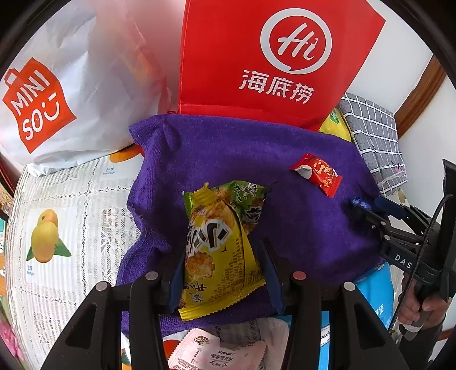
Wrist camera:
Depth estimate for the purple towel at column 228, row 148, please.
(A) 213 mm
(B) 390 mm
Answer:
A
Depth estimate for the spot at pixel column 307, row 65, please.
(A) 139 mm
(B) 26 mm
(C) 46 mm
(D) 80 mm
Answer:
A
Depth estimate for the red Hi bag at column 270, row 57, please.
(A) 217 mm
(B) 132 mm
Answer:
B
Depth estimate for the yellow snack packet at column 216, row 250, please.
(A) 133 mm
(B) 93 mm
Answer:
B
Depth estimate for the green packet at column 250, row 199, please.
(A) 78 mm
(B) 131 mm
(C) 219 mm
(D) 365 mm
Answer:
B
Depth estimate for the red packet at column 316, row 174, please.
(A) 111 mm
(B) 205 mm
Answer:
B
